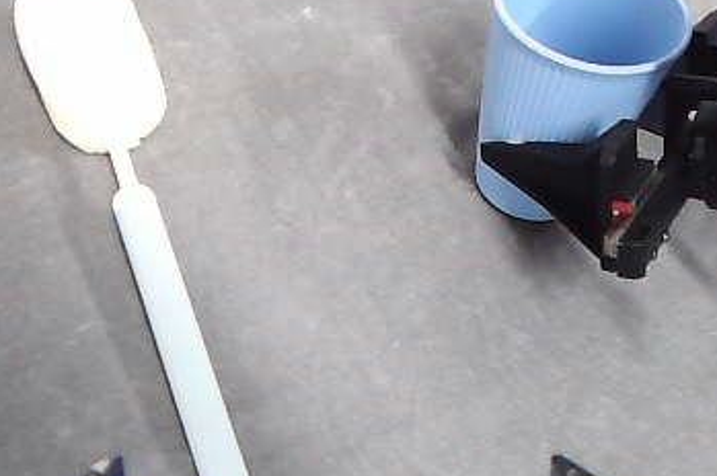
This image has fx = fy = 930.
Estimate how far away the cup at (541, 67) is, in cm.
39.2
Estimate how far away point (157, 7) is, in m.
0.500
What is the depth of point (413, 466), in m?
0.399
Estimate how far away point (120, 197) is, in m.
0.408
